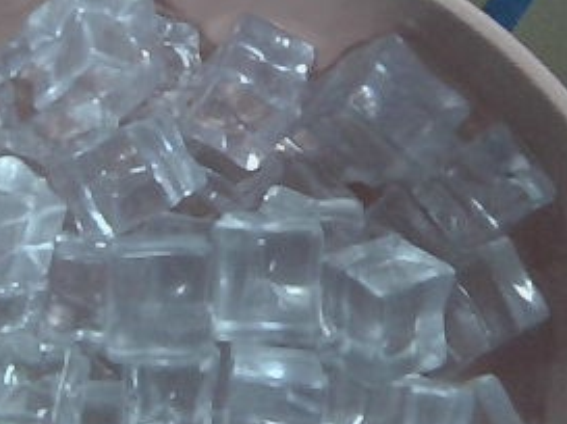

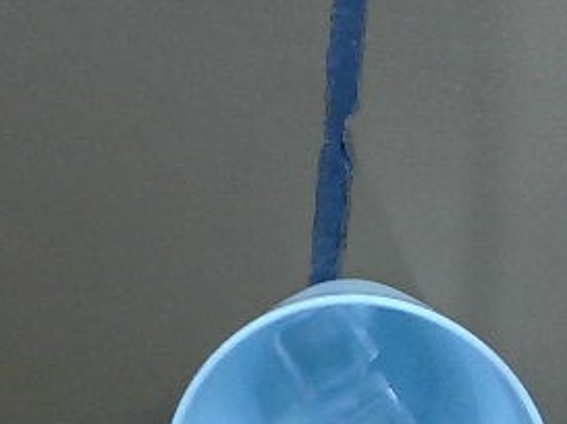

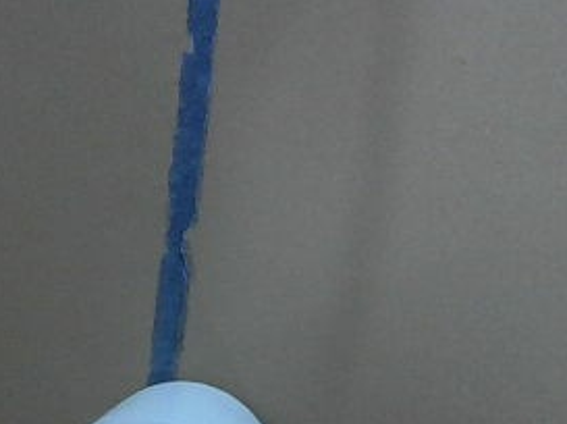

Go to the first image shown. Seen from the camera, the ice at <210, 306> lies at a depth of 20.3 cm.
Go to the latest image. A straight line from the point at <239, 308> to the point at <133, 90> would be 7.4 cm long.
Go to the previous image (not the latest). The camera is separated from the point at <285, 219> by 27.3 cm.
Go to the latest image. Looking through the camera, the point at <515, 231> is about 29.4 cm away.
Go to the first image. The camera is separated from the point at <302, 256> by 20.2 cm.
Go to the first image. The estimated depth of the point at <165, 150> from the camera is 20.7 cm.
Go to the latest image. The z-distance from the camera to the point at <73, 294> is 29.9 cm.
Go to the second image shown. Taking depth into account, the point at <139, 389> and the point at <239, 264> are 4.6 cm apart.
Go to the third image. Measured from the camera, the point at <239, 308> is 29.8 cm away.
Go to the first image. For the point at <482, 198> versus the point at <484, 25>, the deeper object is the point at <482, 198>.
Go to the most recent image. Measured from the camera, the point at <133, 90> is 29.2 cm away.
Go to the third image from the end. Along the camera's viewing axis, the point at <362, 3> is 18.1 cm out.
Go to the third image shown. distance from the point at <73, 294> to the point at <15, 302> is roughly 1.8 cm
